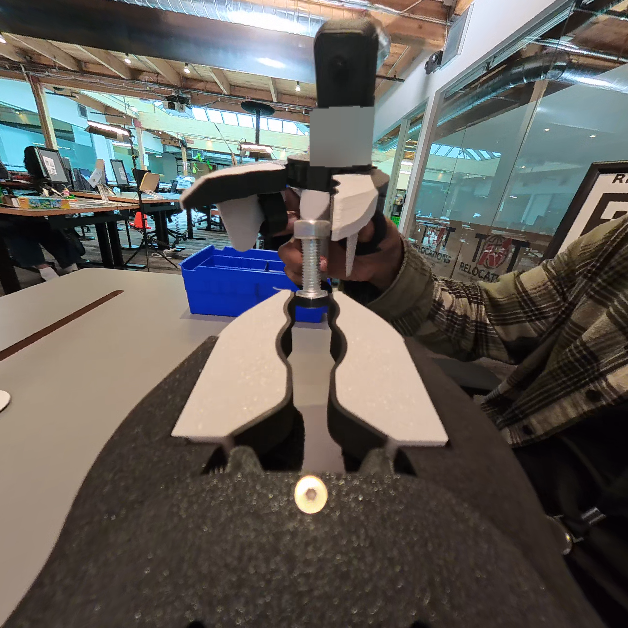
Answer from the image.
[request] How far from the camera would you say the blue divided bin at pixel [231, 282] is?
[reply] 49.5 centimeters
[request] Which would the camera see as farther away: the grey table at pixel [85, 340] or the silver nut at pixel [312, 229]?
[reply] the grey table
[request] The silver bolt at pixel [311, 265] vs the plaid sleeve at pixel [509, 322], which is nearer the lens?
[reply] the silver bolt
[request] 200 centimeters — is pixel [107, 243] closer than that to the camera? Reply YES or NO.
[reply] NO
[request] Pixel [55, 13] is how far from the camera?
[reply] 307.8 centimeters
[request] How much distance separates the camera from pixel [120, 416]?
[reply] 28.4 centimeters
